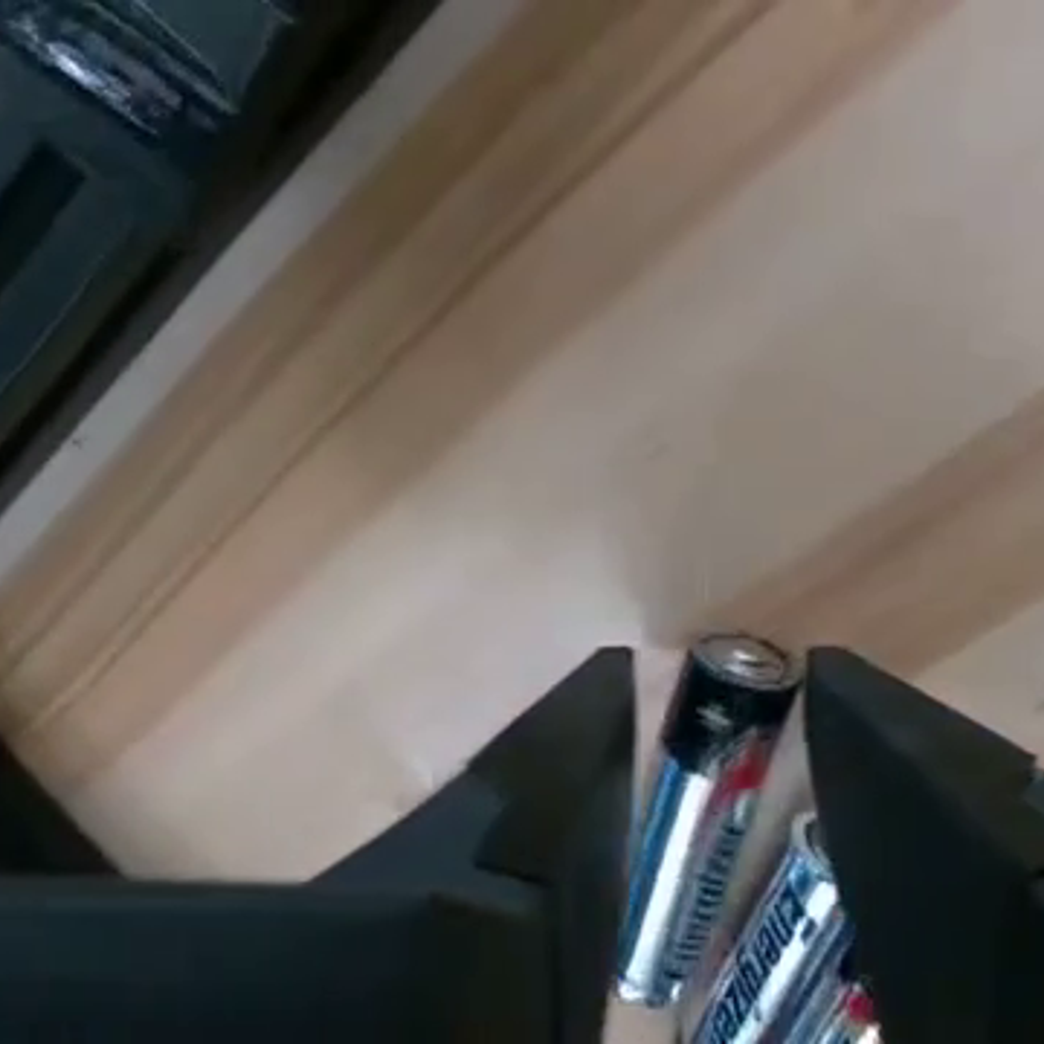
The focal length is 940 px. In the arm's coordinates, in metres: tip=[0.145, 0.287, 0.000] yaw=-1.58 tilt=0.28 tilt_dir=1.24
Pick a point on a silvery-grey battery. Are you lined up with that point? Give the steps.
Silvery-grey battery: at (709, 781)
Going straight down, the gripper lands at: (738, 683)
Offset right in the image ≈ -0.004 m
Offset up in the image ≈ -0.012 m
Image right, in the arm's axes = (cos(yaw), sin(yaw)) = (cos(-1.58), sin(-1.58)) = (-0.009, -1.000)
Image up, in the arm's axes = (-sin(yaw), cos(yaw)) = (1.000, -0.009)
Move = offset right * image right + offset up * image up = -0.004 * (-0.009, -1.000) + (-0.012) * (1.000, -0.009) = (-0.012, 0.004) m
Goal = tip + move = (0.145, 0.287) + (-0.012, 0.004) = (0.133, 0.291) m
Distance to move = sqrt((-0.012)^2 + 0.004^2) = 0.013 m
Lined up (within 0.02 m)? 0.013 < 0.02, so yes
